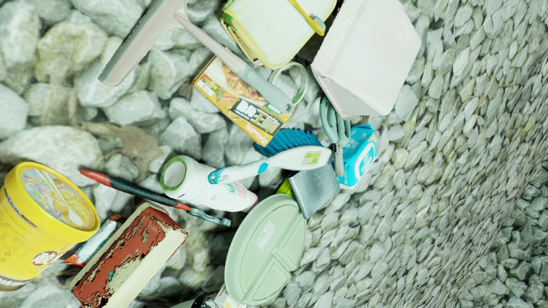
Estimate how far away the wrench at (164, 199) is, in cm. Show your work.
Opposite edges: (80, 171), (231, 222)
Actual size across the view: about 25.1 cm
Apparent size = sqrt((231 - 80)^2 + (222 - 171)^2) = 159 px
Focal length: about 390 px
Depth = focal length * actual size / apparent size = 390 * 25.1 / 159 = 61.6 cm
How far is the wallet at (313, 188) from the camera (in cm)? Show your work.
Opposite edges: (292, 173), (311, 216)
Actual size across the view: about 9.6 cm
Apparent size = sqrt((311 - 292)^2 + (216 - 173)^2) = 47 px
Depth = focal length * actual size / apparent size = 390 * 9.6 / 47 = 79.7 cm
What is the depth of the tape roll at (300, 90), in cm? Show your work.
Opposite edges: (272, 70), (302, 99)
Actual size across the view: about 7.3 cm
Apparent size = sqrt((302 - 272)^2 + (99 - 70)^2) = 42 px
Depth = focal length * actual size / apparent size = 390 * 7.3 / 42 = 67.8 cm
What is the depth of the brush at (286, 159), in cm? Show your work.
Opposite edges: (207, 176), (331, 156)
Actual size across the view: about 21.8 cm
Apparent size = sqrt((331 - 207)^2 + (176 - 156)^2) = 126 px
Depth = focal length * actual size / apparent size = 390 * 21.8 / 126 = 67.5 cm
